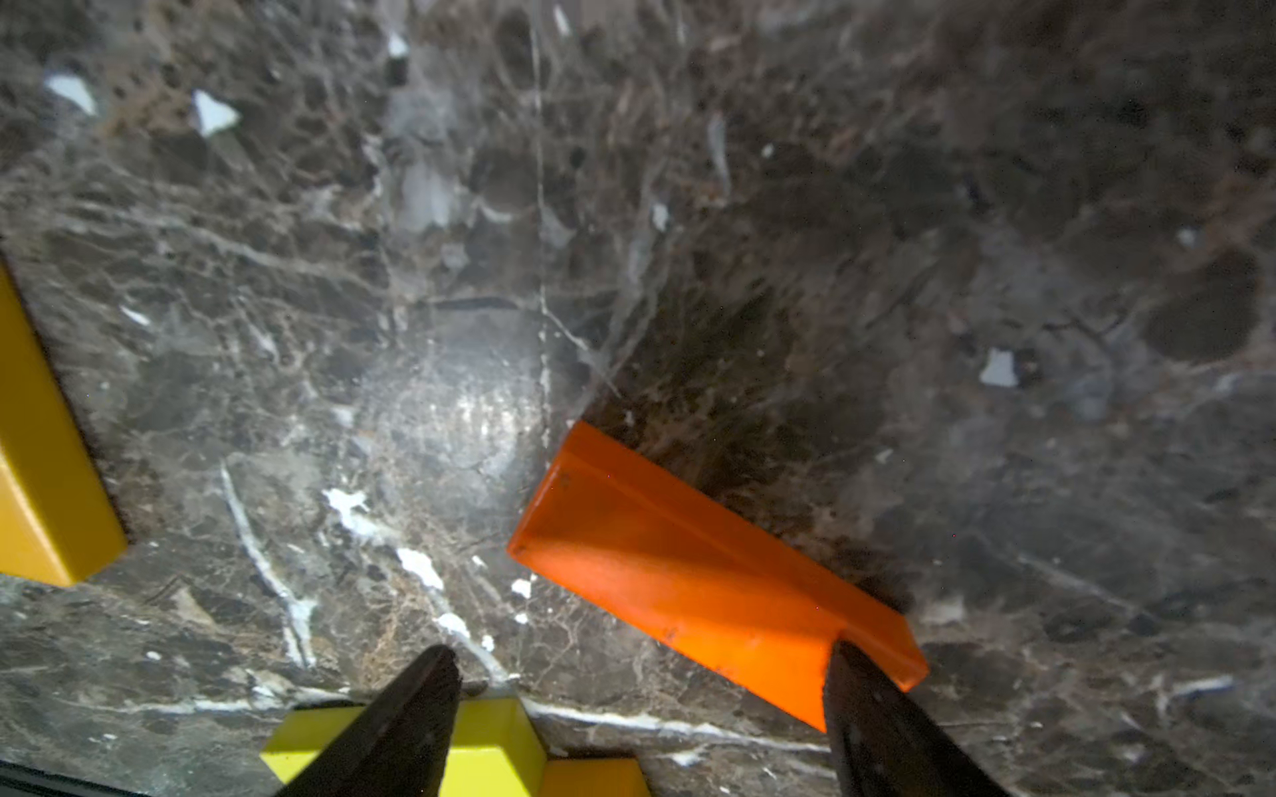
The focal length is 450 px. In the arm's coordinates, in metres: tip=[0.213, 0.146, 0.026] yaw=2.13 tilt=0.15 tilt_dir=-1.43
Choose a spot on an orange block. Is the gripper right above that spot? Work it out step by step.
Orange block: at (689, 574)
Spot straight below the gripper: (637, 642)
Offset right in the picture ≈ 0.011 m
Offset up in the picture ≈ 0.019 m
Picture right, in the arm's axes = (cos(yaw), sin(yaw)) = (cos(2.13), sin(2.13)) = (-0.531, 0.848)
Picture up, in the arm's axes = (-sin(yaw), cos(yaw)) = (-0.848, -0.531)
Move = offset right × picture right + offset up × picture up = 0.011 × (-0.531, 0.848) + 0.019 × (-0.848, -0.531) = (-0.022, -0.001) m
Goal = tip + move = (0.213, 0.146) + (-0.022, -0.001) = (0.191, 0.145) m
Distance to move = √((-0.022)² + (-0.001)²) = 0.022 m
Lined up (within 0.02 m)? 0.022 ≥ 0.02, so no
